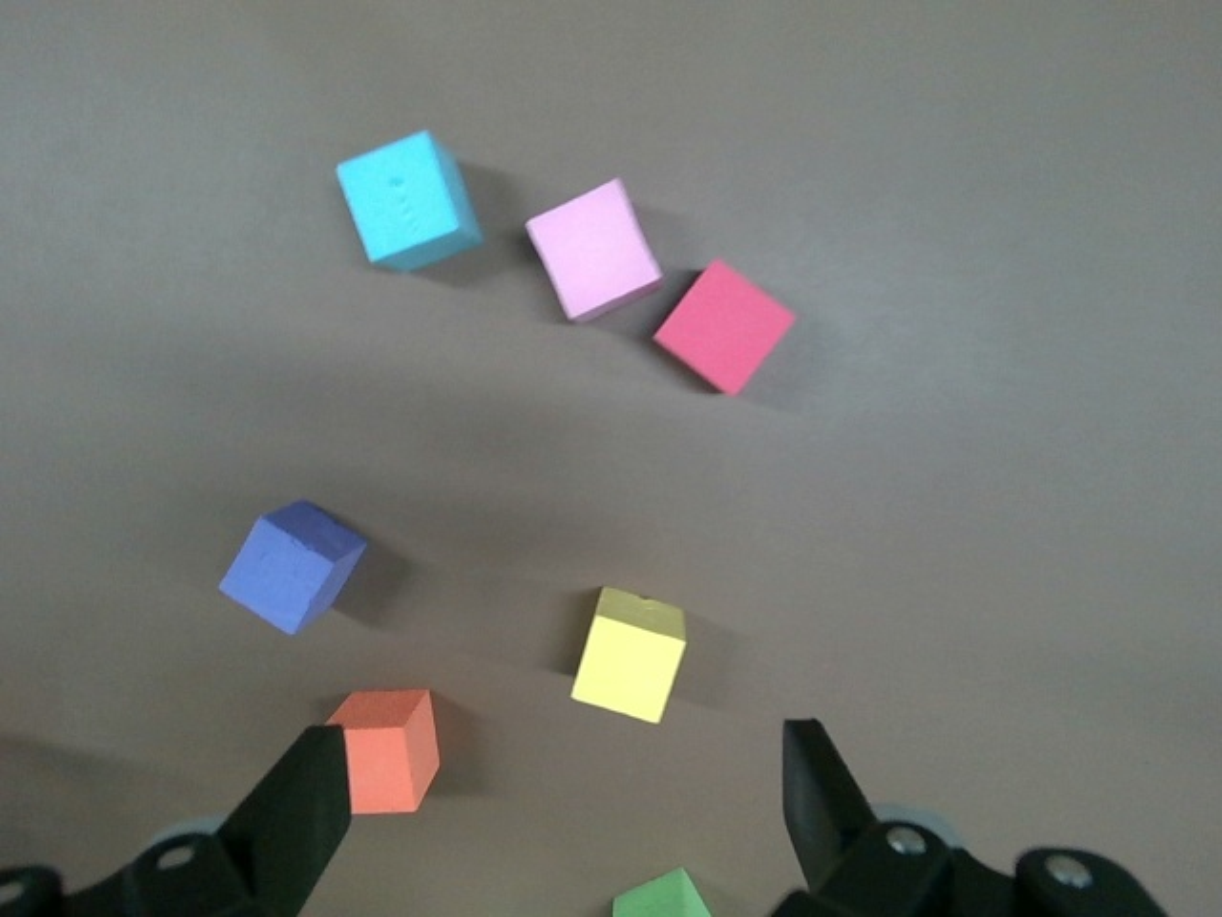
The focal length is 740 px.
Is the red block at column 388, row 725 sitting left or right of the pink block at column 592, row 247 in the photo?
(A) left
(B) right
(A)
With the pink block at column 592, row 247 as the goal, is the required motion of the light blue block at column 405, row 191 to the left or to the right in the image?
(A) right
(B) left
(A)
Vertically in the image, from the pink block at column 592, row 247 to the red block at column 388, row 725: up or down?
(A) down
(B) up
(A)
Is the pink block at column 592, row 247 too wide to fit between gripper fingers opened all the way to 15 centimetres?
(A) No
(B) Yes
(A)
In the image, does the light blue block at column 405, row 191 appear up or down from the red block at column 388, row 725?
(A) up
(B) down
(A)
